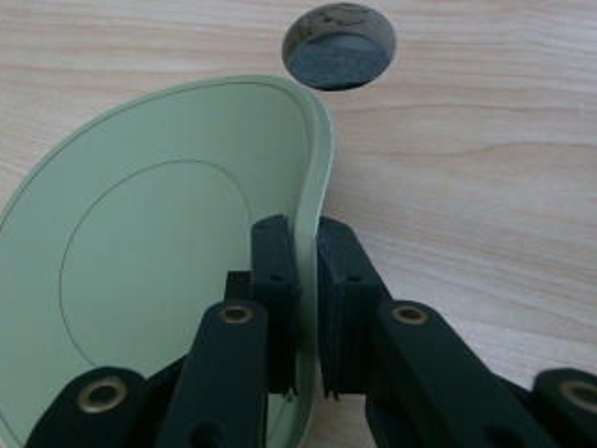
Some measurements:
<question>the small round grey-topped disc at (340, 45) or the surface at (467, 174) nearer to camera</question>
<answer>The surface at (467, 174)</answer>
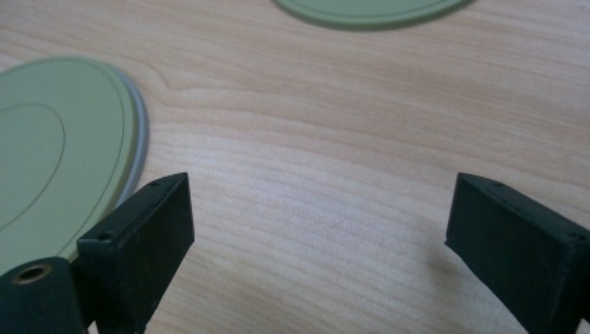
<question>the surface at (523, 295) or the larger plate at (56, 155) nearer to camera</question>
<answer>The surface at (523, 295)</answer>
